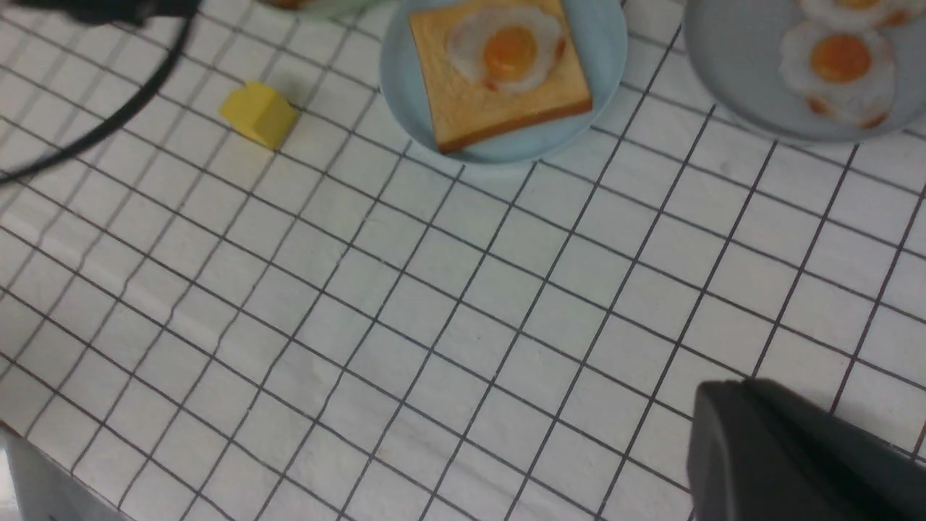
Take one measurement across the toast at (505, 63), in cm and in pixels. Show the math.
Real size ≈ 11.7 cm
Opposite edges: (425, 84), (574, 46)
Size in pixels = √((574 - 425)² + (84 - 46)²) = 154 px
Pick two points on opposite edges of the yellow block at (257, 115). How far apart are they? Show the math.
Real size ≈ 4.2 cm
Opposite edges: (243, 135), (275, 92)
Size in pixels = √((275 - 243)² + (135 - 92)²) = 54 px
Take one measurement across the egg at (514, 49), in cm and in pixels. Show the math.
Real size ≈ 9.1 cm
Opposite edges: (446, 49), (564, 49)
Size in pixels = 564 - 446 = 118 px
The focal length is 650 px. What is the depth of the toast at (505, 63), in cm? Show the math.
Depth = focal length × real size / size in pixels = 650 × 11.7 / 154 = 49.4 cm
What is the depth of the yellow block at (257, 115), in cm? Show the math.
Depth = focal length × real size / size in pixels = 650 × 4.2 / 54 = 50.6 cm
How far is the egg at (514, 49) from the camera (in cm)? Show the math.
Depth = focal length × real size / size in pixels = 650 × 9.1 / 118 = 50.1 cm
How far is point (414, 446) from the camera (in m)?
0.439
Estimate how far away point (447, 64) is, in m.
0.509
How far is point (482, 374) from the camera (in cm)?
44.8
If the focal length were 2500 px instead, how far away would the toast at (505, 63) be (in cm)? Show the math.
Depth = focal length × real size / size in pixels = 2500 × 11.7 / 154 = 189.9 cm
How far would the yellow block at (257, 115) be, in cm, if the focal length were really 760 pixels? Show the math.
Depth = focal length × real size / size in pixels = 760 × 4.2 / 54 = 59.1 cm
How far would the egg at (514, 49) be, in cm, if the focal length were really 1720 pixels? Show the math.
Depth = focal length × real size / size in pixels = 1720 × 9.1 / 118 = 132.6 cm
